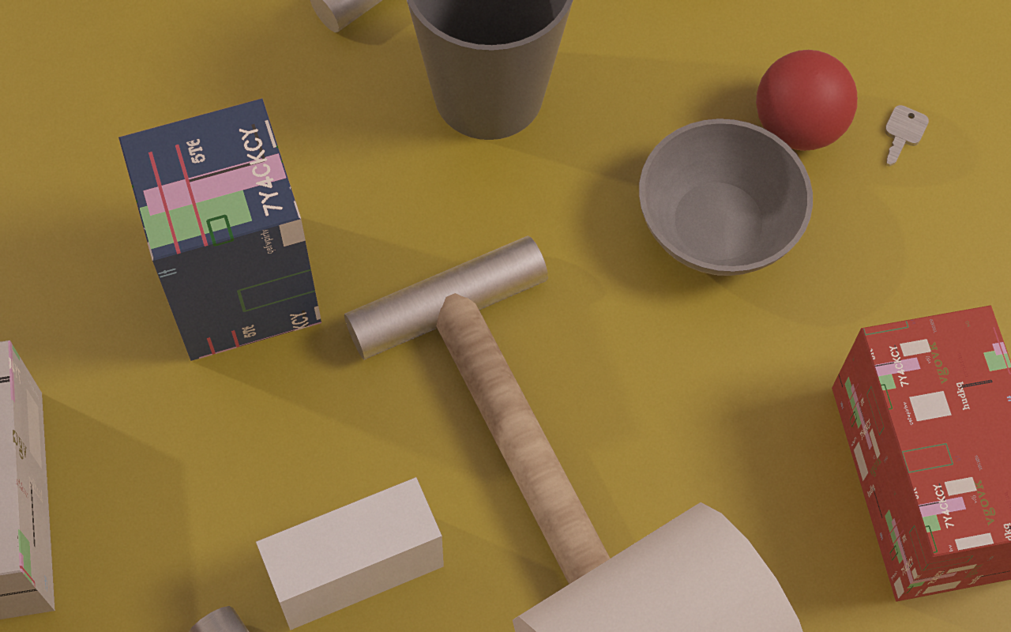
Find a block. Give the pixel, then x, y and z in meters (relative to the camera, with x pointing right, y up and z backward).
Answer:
(352, 553), at (-0.074, -0.115, -0.825)

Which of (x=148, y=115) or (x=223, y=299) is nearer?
(x=223, y=299)

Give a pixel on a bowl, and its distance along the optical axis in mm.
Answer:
[725,197], 966 mm

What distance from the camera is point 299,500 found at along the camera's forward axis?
89.0 centimetres

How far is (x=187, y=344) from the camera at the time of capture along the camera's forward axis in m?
0.903

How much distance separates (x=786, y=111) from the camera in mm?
943

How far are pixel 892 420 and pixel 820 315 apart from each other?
12.3 cm

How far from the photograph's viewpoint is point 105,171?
97.2 centimetres

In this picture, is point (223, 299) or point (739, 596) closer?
point (739, 596)

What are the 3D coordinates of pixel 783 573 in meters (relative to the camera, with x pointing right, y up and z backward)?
(0.143, -0.133, -0.877)

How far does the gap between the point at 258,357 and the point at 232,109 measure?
147 mm

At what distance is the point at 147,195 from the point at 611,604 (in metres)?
0.458

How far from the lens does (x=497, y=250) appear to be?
0.930m

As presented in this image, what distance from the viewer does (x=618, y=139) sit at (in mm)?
986

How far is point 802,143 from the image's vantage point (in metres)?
0.954

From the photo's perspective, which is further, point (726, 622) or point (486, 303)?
point (486, 303)

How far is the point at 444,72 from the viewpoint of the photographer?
36.18 inches

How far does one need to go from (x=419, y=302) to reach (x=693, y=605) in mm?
491

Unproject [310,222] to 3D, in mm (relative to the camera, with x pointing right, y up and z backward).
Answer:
(-110, 53, -960)
